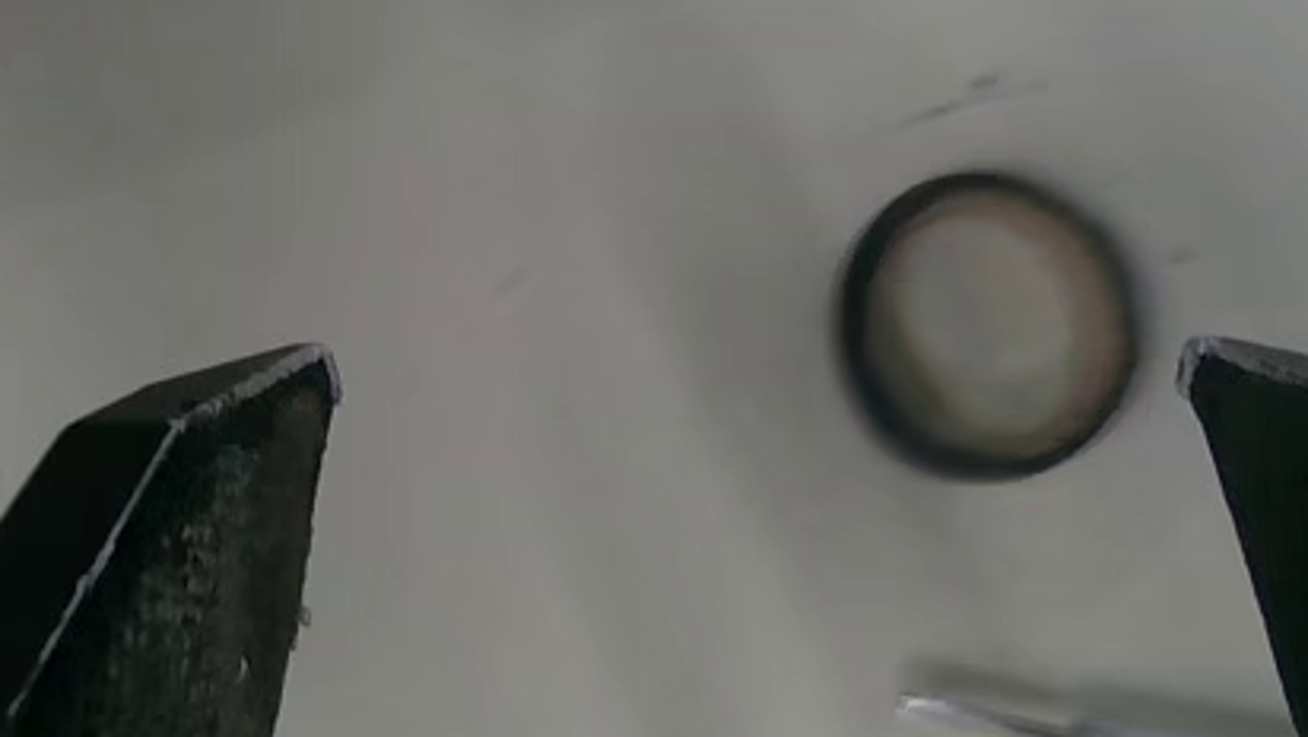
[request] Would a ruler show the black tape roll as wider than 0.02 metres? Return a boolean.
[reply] true
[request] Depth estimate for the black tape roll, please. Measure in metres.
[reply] Maybe 0.18 metres.
